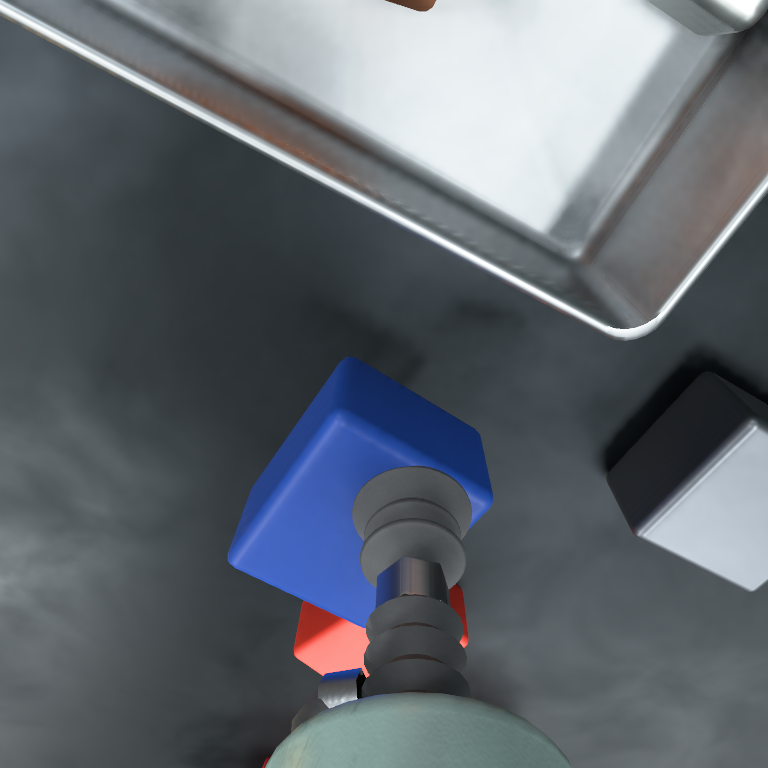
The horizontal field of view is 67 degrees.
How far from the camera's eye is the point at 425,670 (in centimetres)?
8.1

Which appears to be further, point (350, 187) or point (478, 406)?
point (478, 406)

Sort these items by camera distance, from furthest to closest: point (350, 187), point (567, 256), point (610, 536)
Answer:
point (610, 536), point (567, 256), point (350, 187)

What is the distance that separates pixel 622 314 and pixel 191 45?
0.115 meters

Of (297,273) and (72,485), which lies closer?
(297,273)

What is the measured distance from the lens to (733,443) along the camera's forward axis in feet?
0.496

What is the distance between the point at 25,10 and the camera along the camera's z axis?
0.093 meters

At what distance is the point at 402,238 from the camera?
158mm

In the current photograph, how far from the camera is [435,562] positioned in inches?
4.00

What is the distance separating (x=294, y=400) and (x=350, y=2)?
10.8cm

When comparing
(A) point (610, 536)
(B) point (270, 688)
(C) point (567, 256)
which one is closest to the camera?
(C) point (567, 256)

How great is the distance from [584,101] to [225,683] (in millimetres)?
257

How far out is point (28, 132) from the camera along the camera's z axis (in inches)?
5.81

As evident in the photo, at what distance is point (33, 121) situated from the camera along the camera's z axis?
14.6 centimetres

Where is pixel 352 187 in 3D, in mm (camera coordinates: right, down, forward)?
(-6, -35, 104)

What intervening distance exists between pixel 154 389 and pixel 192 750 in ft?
0.651

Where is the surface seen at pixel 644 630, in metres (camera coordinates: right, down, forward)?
(0.103, 0.098, 0.228)

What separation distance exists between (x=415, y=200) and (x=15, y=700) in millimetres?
288

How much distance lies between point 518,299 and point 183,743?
260 mm

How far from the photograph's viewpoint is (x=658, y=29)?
5.15 inches

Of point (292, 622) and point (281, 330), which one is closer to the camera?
point (281, 330)

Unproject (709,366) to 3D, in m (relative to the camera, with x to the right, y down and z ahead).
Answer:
(0.098, -0.005, 0.173)

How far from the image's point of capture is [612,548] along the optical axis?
0.209m
